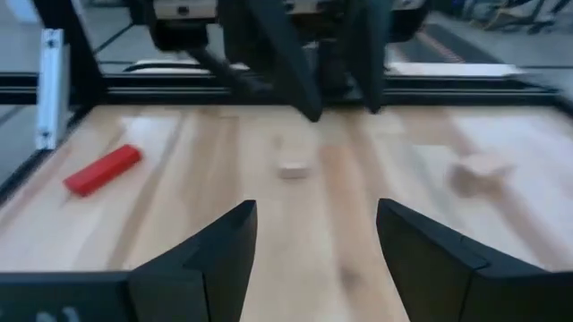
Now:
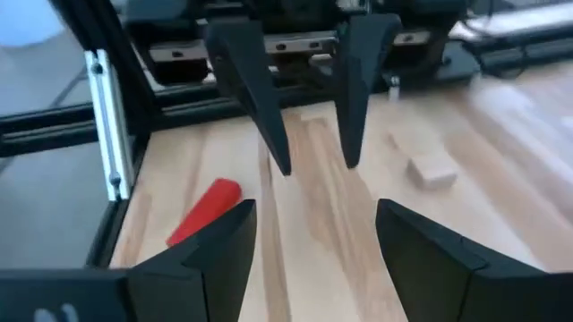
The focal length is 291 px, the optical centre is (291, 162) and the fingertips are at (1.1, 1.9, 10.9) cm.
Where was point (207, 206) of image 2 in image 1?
[107, 162]
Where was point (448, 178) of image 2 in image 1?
[302, 171]
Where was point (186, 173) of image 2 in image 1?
[109, 138]
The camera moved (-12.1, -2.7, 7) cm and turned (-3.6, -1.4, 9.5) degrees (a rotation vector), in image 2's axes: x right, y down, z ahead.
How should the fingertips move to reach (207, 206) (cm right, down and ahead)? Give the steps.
In image 1: (107, 162)
Lens distortion: small
Without the rotation = (107, 162) rotated by (3.6, 1.4, -9.5) degrees = (118, 173)
Parallax in x = 118 - 207 = -89 px
Pixels from centre = 118 - 291 = -173 px
Depth = (focal length * move right - pixels from centre * move ahead) / parallax = (291 * (-12.1) - (-173) * 7) / (-89) = (-3521.1 - (-1211)) / (-89) = -2310.1 / (-89) = 26.0 cm
Right of the camera = (x - centre x) * depth / focal length = (207 - 291) * 26.0 / 291 = -7.5 cm
Down from the camera = (y - centre y) * depth / focal length = (206 - 162) * 26.0 / 291 = 3.9 cm
From the fingertips = (right, down, depth) - fingertips = (-7.5, 3.9, 26.0) - (1.1, 1.9, 10.9) = (-8.6, 2.0, 15.1) cm
Between the fingers? no
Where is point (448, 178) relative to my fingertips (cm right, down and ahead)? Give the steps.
In image 1: (302, 171)
Lens distortion: small
Without the rotation = (302, 171) rotated by (3.6, 1.4, -9.5) degrees = (309, 150)
Parallax in x = 309 - 448 = -139 px
Pixels from centre = 309 - 291 = 18 px
Depth = (focal length * move right - pixels from centre * move ahead) / parallax = (291 * (-12.1) - 18 * 7) / (-139) = (-3521.1 - 126) / (-139) = -3647.1 / (-139) = 26.2 cm
Right of the camera: about 14.3 cm
Down from the camera: about 1.5 cm
From the fingertips = (right, down, depth) - fingertips = (14.3, 1.5, 26.2) - (1.1, 1.9, 10.9) = (13.2, -0.4, 15.3) cm
Between the fingers? no
